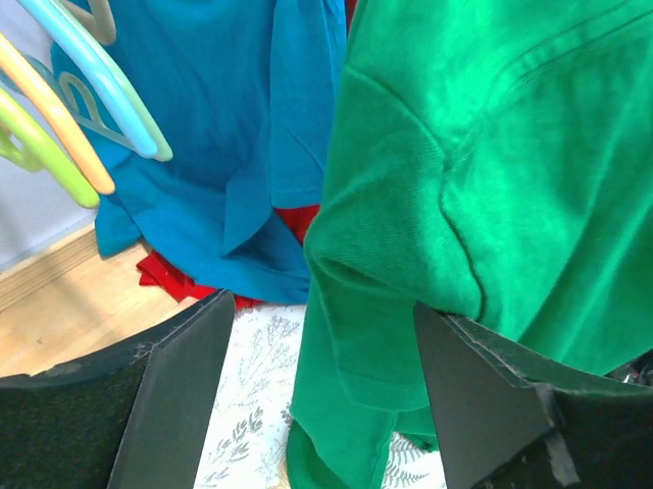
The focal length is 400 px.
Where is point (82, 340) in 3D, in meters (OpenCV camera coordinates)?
(-0.333, 0.123, 0.529)

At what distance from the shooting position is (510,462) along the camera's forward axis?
7.2 cm

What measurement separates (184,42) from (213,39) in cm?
4.5

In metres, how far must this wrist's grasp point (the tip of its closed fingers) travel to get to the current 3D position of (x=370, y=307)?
0.021

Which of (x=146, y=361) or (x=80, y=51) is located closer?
(x=146, y=361)

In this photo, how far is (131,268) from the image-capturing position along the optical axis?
61.1 centimetres

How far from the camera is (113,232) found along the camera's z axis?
0.611 m

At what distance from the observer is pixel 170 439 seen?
9.3cm

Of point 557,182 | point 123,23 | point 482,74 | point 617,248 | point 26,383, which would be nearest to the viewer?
point 26,383

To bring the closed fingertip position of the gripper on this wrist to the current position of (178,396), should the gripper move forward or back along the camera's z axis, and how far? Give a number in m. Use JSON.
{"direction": "back", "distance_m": 0.052}

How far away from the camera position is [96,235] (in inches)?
23.80

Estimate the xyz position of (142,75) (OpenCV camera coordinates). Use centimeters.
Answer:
(-23.8, -22.1, 49.9)

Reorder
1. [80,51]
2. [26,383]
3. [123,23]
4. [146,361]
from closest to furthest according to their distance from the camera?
[26,383], [146,361], [80,51], [123,23]

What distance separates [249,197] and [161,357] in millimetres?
452

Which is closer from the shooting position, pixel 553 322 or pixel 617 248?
pixel 617 248

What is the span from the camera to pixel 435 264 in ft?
0.372

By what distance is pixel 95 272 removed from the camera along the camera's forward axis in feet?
1.974

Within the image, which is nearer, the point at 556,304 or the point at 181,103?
the point at 556,304

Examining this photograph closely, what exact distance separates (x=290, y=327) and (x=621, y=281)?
1.431 ft

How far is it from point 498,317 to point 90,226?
642mm

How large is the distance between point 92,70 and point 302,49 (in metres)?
0.180

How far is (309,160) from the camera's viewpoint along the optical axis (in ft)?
1.233

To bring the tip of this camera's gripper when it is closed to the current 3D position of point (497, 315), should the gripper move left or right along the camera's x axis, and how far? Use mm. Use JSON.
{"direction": "right", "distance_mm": 60}

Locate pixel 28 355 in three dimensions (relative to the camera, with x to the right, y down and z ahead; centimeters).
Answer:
(-39.4, 13.8, 51.2)

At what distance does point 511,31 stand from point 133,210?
627mm

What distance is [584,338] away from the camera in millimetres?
205

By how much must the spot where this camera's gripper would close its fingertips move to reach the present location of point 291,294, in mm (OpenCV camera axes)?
(-51, 47, 425)
